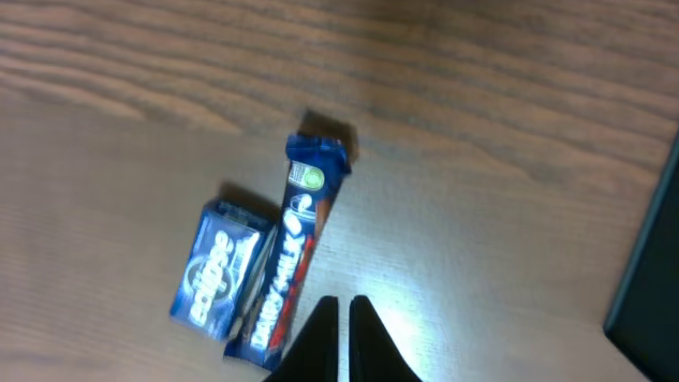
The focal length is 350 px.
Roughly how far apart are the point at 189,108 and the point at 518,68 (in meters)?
0.181

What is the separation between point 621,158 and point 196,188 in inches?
9.31

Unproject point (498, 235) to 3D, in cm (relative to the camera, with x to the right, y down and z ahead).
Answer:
(8.9, 2.5, 19.5)

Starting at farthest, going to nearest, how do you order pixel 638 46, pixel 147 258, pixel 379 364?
pixel 147 258 > pixel 638 46 > pixel 379 364

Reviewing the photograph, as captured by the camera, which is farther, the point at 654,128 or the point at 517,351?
the point at 517,351

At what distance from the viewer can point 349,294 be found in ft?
0.706

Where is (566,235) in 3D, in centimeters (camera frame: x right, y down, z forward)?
(12.6, 2.5, 19.0)

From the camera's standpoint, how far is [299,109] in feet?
0.636

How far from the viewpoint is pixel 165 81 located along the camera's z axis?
0.200 m

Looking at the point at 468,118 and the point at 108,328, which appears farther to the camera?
the point at 108,328

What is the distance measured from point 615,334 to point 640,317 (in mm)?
23

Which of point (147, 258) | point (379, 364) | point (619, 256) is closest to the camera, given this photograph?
point (379, 364)

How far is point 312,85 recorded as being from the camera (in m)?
0.190

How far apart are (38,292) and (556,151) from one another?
0.348 metres

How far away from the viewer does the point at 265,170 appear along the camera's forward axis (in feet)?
0.670

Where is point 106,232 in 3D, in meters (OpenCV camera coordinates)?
(-0.153, 0.027, 0.228)

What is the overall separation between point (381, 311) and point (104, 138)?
0.659ft

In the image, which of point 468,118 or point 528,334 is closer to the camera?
point 468,118

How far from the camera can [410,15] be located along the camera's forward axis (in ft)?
0.578

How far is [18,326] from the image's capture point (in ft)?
0.840

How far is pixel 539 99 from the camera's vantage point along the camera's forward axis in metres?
0.177

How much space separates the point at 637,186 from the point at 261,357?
22.7 cm

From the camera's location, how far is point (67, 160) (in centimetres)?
22.0
